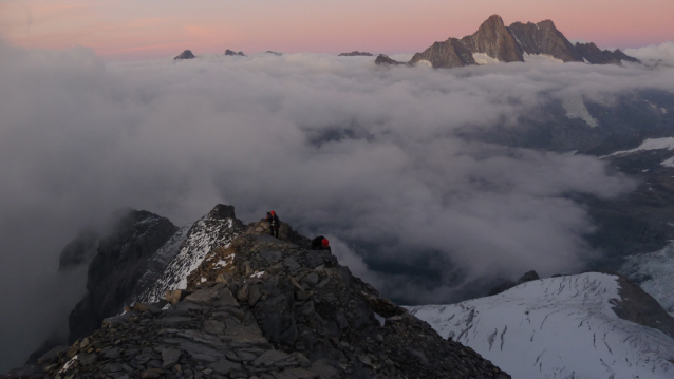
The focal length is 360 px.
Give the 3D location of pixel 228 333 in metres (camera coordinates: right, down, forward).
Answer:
(-4.64, 6.16, 15.62)

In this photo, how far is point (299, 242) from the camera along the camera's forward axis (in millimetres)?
35906

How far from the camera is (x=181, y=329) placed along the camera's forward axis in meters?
14.9

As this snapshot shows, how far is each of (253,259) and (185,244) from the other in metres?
57.2

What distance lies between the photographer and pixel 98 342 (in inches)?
529

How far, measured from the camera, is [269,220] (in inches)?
1310

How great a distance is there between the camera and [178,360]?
12828mm

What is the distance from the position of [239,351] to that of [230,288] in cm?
481

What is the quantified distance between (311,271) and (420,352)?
27.0 feet

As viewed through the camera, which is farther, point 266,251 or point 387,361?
point 266,251

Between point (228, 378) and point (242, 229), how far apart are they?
153 feet

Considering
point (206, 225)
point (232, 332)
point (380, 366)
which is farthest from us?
point (206, 225)

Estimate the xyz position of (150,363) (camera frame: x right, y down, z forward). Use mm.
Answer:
(-6372, 5957, 12453)

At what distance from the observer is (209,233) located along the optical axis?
68.0 m

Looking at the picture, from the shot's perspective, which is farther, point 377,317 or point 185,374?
point 377,317

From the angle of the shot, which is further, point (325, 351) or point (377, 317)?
point (377, 317)

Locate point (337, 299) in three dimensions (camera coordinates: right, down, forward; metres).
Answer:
(0.03, 6.43, 21.34)

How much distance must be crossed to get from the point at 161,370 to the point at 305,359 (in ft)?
17.4

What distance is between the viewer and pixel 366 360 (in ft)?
61.2

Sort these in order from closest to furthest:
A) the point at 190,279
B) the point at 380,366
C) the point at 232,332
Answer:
1. the point at 232,332
2. the point at 380,366
3. the point at 190,279

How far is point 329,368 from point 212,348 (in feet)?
15.5

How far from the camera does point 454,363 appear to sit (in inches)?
908

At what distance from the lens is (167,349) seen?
43.6ft
